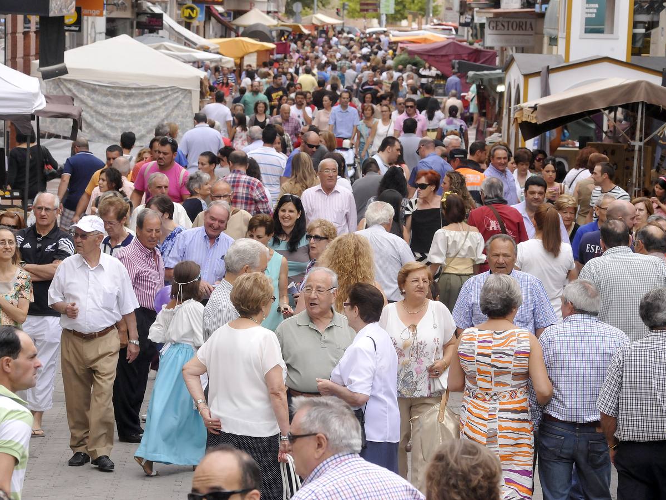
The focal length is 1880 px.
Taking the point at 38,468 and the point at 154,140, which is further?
the point at 154,140

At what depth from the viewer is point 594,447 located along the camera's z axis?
34.5 ft

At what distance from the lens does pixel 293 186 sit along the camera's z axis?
67.2ft

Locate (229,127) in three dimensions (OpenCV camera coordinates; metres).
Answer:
(-2.13, -2.52, 38.68)

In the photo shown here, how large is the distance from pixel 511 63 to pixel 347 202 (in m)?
20.9

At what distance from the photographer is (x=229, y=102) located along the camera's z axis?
64.6 metres

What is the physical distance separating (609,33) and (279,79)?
1725cm

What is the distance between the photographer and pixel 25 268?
14306 millimetres

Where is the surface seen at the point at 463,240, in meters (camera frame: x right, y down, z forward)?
(1.12, -0.08, 16.12)

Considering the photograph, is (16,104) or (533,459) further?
(16,104)

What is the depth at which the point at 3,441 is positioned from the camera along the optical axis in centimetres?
745

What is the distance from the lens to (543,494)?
11227 millimetres

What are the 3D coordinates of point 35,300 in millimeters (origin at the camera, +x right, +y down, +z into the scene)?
(-2297, 387, 14498)

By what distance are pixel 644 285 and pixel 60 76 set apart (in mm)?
27875

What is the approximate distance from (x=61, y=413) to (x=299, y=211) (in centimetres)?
271

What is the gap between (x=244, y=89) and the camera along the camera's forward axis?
46.3 metres

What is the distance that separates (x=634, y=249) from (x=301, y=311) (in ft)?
14.5

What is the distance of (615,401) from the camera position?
1003cm

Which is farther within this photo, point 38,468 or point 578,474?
point 38,468

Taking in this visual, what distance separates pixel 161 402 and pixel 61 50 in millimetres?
26472

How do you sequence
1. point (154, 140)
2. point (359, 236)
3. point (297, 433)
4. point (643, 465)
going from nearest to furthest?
point (297, 433) → point (643, 465) → point (359, 236) → point (154, 140)

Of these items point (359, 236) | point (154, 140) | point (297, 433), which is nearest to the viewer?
point (297, 433)

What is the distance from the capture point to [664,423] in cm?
990
